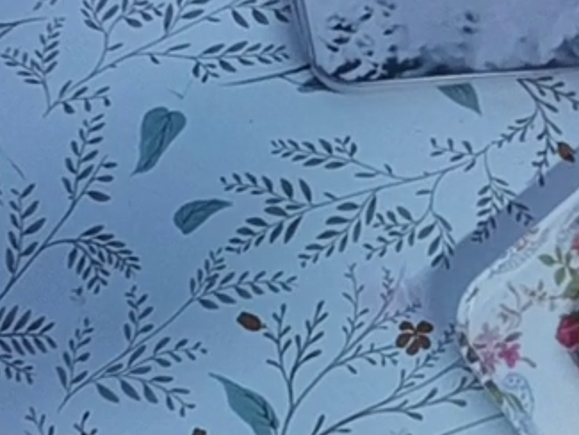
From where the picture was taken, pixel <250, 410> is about 8.8 inches away.
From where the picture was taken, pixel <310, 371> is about 8.9 inches away.
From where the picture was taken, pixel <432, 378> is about 8.8 inches away.
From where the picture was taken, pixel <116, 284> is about 9.3 inches away.
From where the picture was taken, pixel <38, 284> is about 9.3 inches away.
